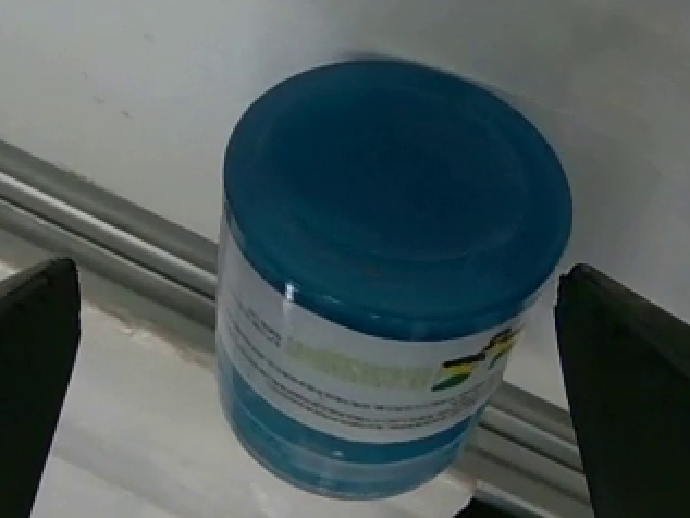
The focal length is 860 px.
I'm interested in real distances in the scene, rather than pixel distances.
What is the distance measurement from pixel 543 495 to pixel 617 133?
0.152 m

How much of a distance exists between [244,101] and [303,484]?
0.086m

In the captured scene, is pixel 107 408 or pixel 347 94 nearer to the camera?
pixel 347 94

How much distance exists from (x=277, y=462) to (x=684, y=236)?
0.100m

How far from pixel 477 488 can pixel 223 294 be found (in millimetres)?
155

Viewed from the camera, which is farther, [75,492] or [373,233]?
[75,492]

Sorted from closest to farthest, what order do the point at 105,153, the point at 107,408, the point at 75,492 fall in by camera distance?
the point at 105,153 → the point at 107,408 → the point at 75,492

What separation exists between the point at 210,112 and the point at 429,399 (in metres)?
0.090

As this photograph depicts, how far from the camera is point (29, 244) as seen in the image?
10.64 inches

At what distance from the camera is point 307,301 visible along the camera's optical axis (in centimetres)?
13.9

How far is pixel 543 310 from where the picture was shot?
0.220 meters

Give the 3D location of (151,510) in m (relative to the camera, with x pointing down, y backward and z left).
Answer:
(0.112, -0.397, 0.087)

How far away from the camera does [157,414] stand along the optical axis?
0.318 m

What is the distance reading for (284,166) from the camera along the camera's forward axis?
150 mm

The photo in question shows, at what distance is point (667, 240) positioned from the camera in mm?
189

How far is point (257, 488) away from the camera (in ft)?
1.113

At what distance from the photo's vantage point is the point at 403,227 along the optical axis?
5.65 inches

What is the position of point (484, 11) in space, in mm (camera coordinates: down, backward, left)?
(-47, -160, -27)

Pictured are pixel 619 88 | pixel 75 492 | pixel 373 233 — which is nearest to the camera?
pixel 373 233

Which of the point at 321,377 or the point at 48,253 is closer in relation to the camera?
the point at 321,377

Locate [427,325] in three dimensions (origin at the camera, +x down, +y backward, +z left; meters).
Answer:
(0.010, -0.139, -0.013)

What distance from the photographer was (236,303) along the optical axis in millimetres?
157

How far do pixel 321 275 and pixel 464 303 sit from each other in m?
0.024
